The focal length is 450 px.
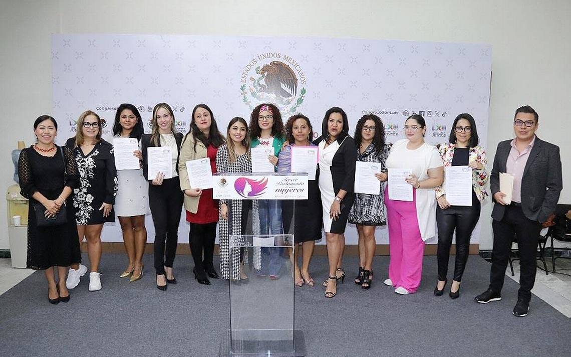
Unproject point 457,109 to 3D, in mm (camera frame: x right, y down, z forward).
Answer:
(2030, -821, 5328)

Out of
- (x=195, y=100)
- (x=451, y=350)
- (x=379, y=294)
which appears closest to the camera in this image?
(x=451, y=350)

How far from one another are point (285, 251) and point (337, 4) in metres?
3.67

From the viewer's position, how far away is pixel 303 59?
5.20m

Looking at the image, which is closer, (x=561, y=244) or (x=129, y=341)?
(x=129, y=341)

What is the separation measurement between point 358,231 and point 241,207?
1729mm

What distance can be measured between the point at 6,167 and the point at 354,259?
4468 millimetres

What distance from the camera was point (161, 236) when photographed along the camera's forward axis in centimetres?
427

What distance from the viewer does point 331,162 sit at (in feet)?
13.4

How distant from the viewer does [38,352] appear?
3.11m

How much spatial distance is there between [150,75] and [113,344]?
3.08m

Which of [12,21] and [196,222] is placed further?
[12,21]

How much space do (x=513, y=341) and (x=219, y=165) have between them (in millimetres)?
2760

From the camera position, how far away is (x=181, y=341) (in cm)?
330

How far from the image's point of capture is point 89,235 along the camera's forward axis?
425 centimetres

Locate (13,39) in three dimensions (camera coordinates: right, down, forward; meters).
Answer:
(-3.32, -1.69, 5.48)

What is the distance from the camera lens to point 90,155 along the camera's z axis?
407 cm

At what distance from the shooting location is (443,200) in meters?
4.08

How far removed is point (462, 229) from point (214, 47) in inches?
129

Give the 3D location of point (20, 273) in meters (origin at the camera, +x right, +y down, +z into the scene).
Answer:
(-2.86, 1.03, 4.86)

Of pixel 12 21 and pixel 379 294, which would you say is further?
pixel 12 21

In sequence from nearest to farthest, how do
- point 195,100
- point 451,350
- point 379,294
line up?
point 451,350 < point 379,294 < point 195,100

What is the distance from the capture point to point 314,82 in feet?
17.1
